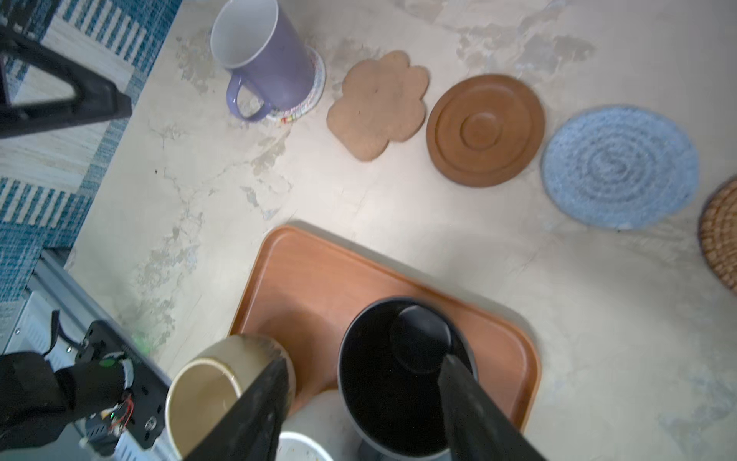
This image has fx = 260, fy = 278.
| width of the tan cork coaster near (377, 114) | 120 millimeters |
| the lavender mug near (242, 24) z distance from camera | 298 millimeters |
